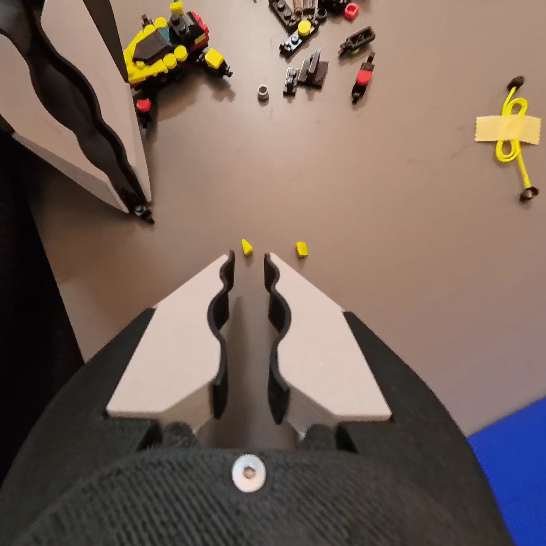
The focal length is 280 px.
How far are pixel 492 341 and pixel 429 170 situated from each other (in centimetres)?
10.5

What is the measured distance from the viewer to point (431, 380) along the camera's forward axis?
0.546 ft

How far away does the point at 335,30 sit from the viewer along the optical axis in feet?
0.627

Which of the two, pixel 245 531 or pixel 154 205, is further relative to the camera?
pixel 154 205

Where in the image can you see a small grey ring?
(263, 92)

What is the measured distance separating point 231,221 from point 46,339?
154mm

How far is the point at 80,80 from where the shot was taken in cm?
14.1

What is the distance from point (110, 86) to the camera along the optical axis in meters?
0.146

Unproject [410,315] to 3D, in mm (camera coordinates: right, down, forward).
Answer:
(80, 25, 171)

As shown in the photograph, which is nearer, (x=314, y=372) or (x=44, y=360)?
(x=314, y=372)

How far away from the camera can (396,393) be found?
7.0 centimetres

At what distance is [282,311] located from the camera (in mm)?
100

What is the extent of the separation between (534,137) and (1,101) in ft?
0.922

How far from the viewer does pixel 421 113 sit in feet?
0.602

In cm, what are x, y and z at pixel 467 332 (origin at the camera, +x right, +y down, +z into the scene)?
(11.0, 3.4, 16.9)

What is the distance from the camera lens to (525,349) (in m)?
0.167

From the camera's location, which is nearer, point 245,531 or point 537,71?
point 245,531

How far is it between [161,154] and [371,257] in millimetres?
152

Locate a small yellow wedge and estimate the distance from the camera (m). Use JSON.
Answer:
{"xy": [246, 246], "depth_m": 0.171}
